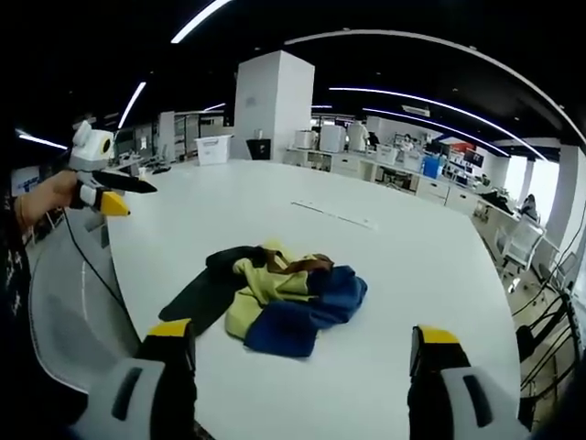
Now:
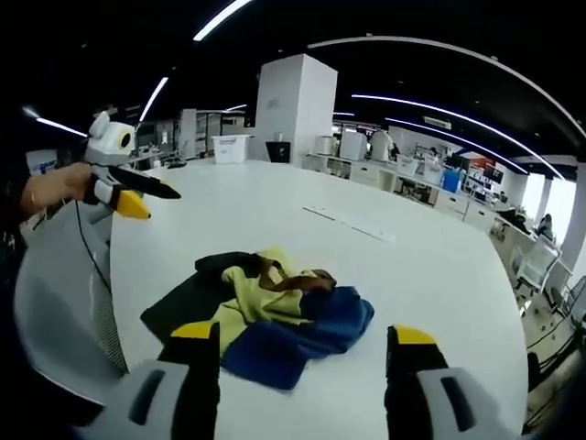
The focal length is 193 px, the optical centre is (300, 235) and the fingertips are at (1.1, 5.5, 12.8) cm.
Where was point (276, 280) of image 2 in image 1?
[282, 265]
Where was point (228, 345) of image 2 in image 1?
[249, 326]
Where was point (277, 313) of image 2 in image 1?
[288, 293]
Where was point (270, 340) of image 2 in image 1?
[285, 316]
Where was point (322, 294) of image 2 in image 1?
[323, 273]
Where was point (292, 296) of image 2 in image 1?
[299, 277]
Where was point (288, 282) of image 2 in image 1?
[294, 266]
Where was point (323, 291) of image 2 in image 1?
[323, 271]
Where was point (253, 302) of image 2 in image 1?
[264, 287]
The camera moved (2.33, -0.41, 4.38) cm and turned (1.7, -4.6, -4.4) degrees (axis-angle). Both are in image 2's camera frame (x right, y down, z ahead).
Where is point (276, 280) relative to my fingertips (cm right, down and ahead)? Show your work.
Same point in image 1: (282, 265)
Lens distortion: small
Without the rotation = (282, 265) rotated by (-1.7, 4.6, 4.4) degrees = (295, 270)
Parallax in x = 295 - 276 = 19 px
Pixels from centre = 295 - 300 = -5 px
Depth = (focal length * move right - pixels from centre * move ahead) / parallax = (193 * 2.33 - (-5) * 4.38) / 19 = (449.69 - (-21.9)) / 19 = 471.59 / 19 = 24.8 cm
Right of the camera ~ -3.2 cm
Down from the camera ~ 5.9 cm
From the fingertips = (right, down, depth) - fingertips = (-3.2, 5.9, 24.8) - (1.1, 5.5, 12.8) = (-4.3, 0.4, 12.0) cm
Is that point where the fingertips would close? no
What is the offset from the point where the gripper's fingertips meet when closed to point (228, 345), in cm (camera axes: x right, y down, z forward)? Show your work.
Same point in image 1: (249, 326)
Lens distortion: too large to triangulate
Depth ~ 18.2 cm
Right of the camera ~ -8.2 cm
Down from the camera ~ 12.4 cm
From the fingertips = (right, down, depth) - fingertips = (-8.2, 12.4, 18.2) - (1.1, 5.5, 12.8) = (-9.3, 6.9, 5.4) cm
Is that point where the fingertips would close? no
